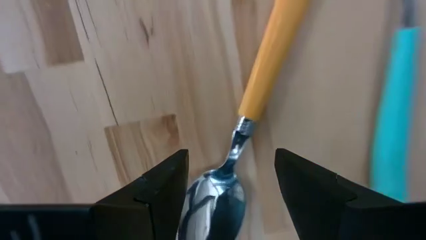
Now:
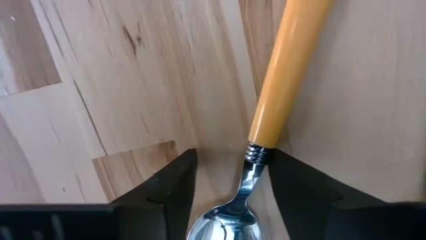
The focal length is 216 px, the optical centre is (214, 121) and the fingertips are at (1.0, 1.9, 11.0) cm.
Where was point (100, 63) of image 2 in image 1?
[118, 47]
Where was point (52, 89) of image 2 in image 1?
[75, 66]
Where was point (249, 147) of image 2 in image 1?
[238, 120]
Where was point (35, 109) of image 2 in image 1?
[59, 82]
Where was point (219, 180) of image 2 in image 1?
[211, 148]
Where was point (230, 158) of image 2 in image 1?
[220, 129]
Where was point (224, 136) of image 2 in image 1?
[216, 110]
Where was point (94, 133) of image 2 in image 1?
[107, 104]
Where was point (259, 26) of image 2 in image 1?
[245, 28]
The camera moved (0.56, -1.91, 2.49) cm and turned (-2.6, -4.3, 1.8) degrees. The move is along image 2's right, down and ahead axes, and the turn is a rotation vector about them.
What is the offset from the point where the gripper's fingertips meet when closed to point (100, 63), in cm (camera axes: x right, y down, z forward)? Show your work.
In image 1: (118, 47)
Lens distortion: small
Without the rotation = (118, 47) rotated by (2.6, 4.3, -1.8) degrees = (133, 41)
Disparity in x = 133 − 100 = 33 px
Pixels from centre = 133 − 214 = -81 px
Depth = (focal length × move right − pixels from centre × move ahead) ÷ disparity = (216 × 0.56 − (-81) × 2.49) ÷ 33 = (120.96 − (-201.69)) ÷ 33 = 322.65 ÷ 33 = 9.8 cm
Right of the camera = (x − centre x) × depth ÷ focal length = (100 − 214) × 9.8 ÷ 216 = -5.2 cm
Down from the camera = (y − centre y) × depth ÷ focal length = (63 − 121) × 9.8 ÷ 216 = -2.6 cm
From the fingertips = (right, down, depth) − fingertips = (-5.2, -2.6, 9.8) − (1.0, 1.9, 11.0) = (-6.2, -4.5, -1.2) cm
Is that point where the fingertips would close? no
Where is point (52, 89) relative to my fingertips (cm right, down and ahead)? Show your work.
In image 1: (75, 66)
Lens distortion: small
Without the rotation = (75, 66) rotated by (2.6, 4.3, -1.8) degrees = (94, 62)
Disparity in x = 94 − 52 = 42 px
Pixels from centre = 94 − 214 = -120 px
Depth = (focal length × move right − pixels from centre × move ahead) ÷ disparity = (216 × 0.56 − (-120) × 2.49) ÷ 42 = (120.96 − (-298.8)) ÷ 42 = 419.76 ÷ 42 = 10.0 cm
Right of the camera = (x − centre x) × depth ÷ focal length = (52 − 214) × 10.0 ÷ 216 = -7.5 cm
Down from the camera = (y − centre y) × depth ÷ focal length = (89 − 121) × 10.0 ÷ 216 = -1.5 cm
From the fingertips = (right, down, depth) − fingertips = (-7.5, -1.5, 10.0) − (1.0, 1.9, 11.0) = (-8.5, -3.4, -1.0) cm
Is that point where the fingertips would close? no
